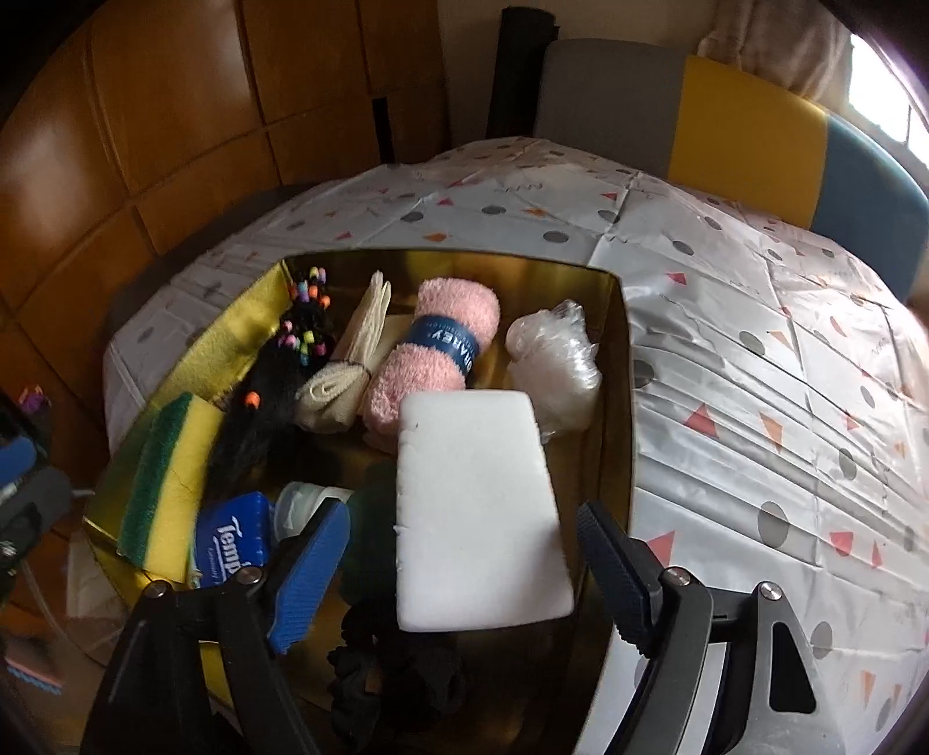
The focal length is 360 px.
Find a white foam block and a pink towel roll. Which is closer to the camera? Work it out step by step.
White foam block: at (479, 538), depth: about 11.1 cm
Pink towel roll: at (456, 318), depth: about 20.0 cm
Comparison: 11.1 < 20.0
Closer to the camera: white foam block
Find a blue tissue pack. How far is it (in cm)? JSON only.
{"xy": [233, 531], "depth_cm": 14.1}
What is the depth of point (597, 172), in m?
0.475
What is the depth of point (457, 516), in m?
0.116
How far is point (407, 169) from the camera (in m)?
0.570
